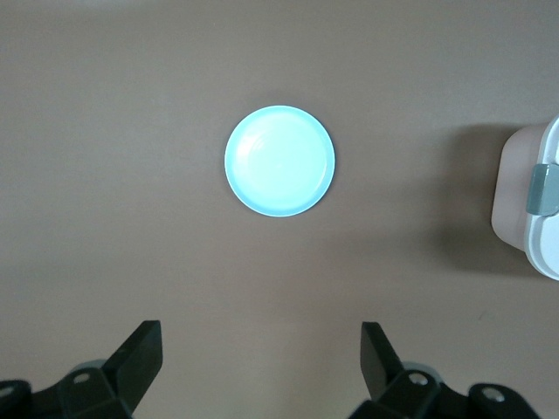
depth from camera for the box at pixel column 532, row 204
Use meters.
around 0.429 meters

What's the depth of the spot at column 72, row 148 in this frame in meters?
around 0.601 meters

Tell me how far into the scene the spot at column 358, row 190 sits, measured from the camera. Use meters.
around 0.587 meters

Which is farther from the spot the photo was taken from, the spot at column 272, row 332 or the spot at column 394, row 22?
the spot at column 272, row 332

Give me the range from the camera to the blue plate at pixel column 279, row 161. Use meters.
around 0.579 meters

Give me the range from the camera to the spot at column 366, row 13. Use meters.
around 0.543 meters

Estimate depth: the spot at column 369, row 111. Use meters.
around 0.566 meters

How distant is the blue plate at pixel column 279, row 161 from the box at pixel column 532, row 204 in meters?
around 0.365 meters

